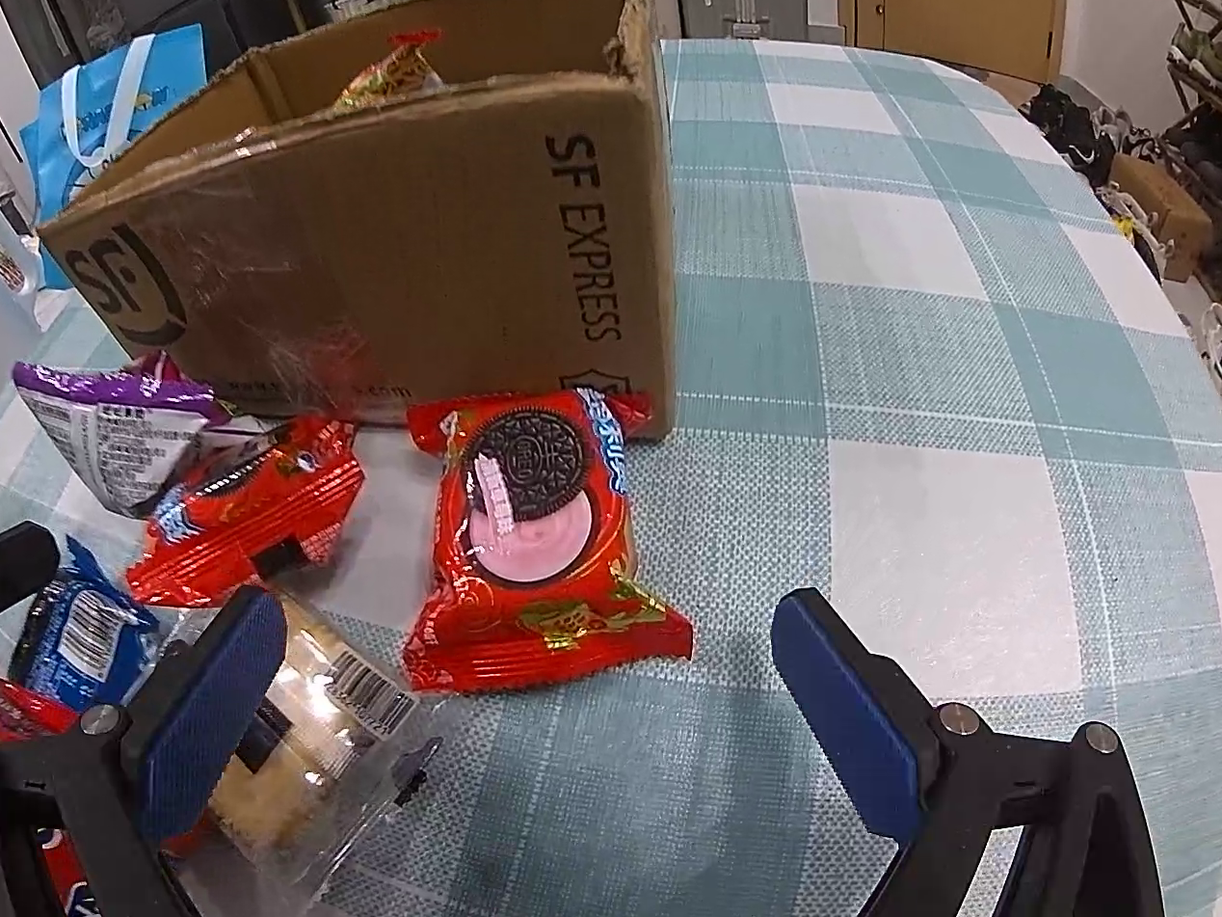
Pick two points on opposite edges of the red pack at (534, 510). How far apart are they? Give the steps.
Actual size ≈ 7.5 cm
Opposite edges: (523, 397), (551, 682)
Apparent size = √((551 − 523)² + (682 − 397)²) = 286 px
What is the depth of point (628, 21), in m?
0.121
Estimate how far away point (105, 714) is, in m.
0.062
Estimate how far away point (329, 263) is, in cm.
14.6
